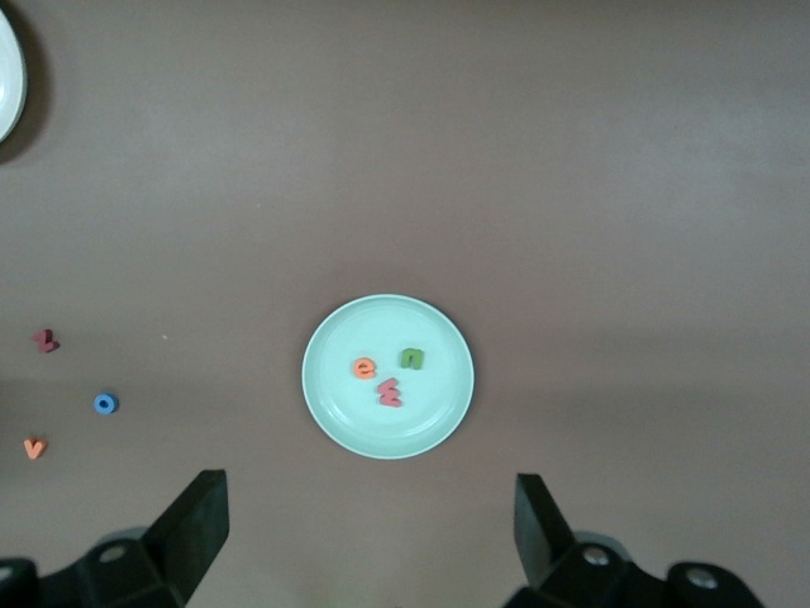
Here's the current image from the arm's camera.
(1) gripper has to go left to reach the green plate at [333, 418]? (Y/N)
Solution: Y
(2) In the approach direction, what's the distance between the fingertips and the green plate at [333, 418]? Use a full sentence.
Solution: The axial distance from the jaws to the green plate at [333, 418] is 0.412 m.
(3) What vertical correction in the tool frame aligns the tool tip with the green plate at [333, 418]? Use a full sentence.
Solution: The TCP, moving up or down in the tool frame to center on the green plate at [333, 418], needs to go 0.124 m down.
